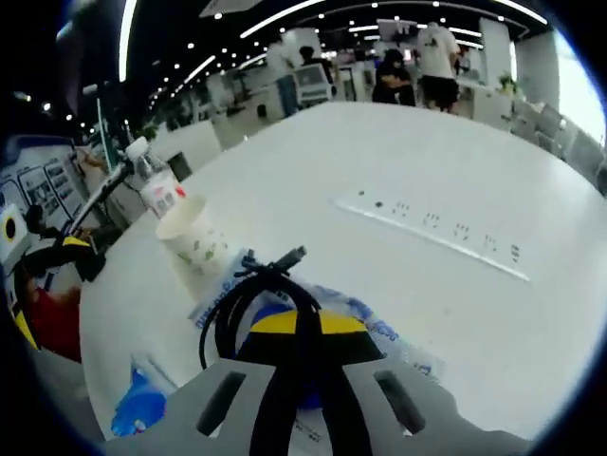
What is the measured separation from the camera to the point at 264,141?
21.39 inches

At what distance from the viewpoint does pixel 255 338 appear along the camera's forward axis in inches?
2.94

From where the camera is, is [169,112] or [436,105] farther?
[169,112]

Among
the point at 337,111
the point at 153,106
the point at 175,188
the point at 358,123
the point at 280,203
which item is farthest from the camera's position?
the point at 153,106

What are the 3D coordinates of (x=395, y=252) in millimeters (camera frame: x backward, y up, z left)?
(-193, -28, -90)

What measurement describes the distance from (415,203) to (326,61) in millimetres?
2822

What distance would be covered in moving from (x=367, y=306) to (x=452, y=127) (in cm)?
54.5

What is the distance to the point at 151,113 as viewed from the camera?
2846 millimetres

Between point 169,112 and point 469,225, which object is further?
point 169,112

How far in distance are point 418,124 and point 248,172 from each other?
45.5 centimetres

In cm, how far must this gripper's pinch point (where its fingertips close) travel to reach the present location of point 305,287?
5.4

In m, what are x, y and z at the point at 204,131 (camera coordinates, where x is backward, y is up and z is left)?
(-1.603, 0.894, 0.988)

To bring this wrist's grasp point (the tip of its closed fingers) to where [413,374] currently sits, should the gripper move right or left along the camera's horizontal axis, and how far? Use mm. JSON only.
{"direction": "right", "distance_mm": 23}

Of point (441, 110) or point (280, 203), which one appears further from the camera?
point (441, 110)

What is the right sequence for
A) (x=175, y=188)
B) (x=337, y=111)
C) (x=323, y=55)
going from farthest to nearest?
(x=323, y=55), (x=337, y=111), (x=175, y=188)

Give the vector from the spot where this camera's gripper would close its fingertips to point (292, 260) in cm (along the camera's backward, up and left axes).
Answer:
(-2.4, 2.8, 2.3)

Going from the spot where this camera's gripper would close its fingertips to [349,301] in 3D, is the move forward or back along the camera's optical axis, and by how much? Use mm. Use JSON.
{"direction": "forward", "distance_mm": 34}

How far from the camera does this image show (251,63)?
3483 mm

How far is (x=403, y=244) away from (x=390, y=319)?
8.4 centimetres

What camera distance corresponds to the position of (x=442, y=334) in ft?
0.395

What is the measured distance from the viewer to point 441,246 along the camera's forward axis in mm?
181

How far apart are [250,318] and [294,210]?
6.21 inches

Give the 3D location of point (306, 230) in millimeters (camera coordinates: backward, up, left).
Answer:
(-244, -7, 1)

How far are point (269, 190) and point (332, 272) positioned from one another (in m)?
0.191

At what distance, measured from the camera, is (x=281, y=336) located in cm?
7.8

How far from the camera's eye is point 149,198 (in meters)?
0.200

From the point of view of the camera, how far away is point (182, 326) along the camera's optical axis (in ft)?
0.576
